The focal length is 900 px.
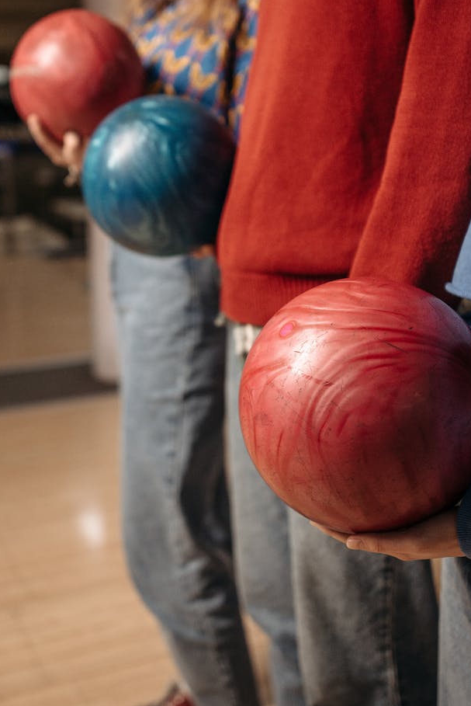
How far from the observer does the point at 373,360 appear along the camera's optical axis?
0.71 m

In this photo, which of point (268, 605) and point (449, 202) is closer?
point (449, 202)

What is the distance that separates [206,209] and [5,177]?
7.23 m

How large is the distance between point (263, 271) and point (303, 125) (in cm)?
17

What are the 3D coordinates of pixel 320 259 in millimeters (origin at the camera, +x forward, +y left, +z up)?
(987, -93, 104)

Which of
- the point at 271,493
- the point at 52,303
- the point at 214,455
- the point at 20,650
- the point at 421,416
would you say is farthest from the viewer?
the point at 52,303

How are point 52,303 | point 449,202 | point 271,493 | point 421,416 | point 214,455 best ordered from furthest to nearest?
point 52,303 > point 214,455 > point 271,493 > point 449,202 > point 421,416

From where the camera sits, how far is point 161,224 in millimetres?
1167

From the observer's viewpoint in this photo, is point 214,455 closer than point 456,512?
No

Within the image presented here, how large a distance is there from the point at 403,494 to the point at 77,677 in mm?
1387

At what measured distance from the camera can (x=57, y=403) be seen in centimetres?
357

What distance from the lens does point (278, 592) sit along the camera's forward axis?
4.31ft

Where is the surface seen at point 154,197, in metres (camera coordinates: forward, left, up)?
(1.15, 0.10, 0.20)

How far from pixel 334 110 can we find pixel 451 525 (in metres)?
0.47

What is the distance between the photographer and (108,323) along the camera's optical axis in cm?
371

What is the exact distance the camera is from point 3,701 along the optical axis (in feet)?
5.93

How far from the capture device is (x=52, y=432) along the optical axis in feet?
10.7

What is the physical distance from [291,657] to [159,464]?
407mm

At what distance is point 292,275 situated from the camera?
1.03 metres

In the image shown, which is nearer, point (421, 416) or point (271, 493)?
point (421, 416)

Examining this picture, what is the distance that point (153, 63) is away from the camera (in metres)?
1.44

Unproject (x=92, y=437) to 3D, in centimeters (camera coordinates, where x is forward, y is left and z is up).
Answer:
(322, 51, -30)

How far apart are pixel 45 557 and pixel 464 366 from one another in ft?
6.14
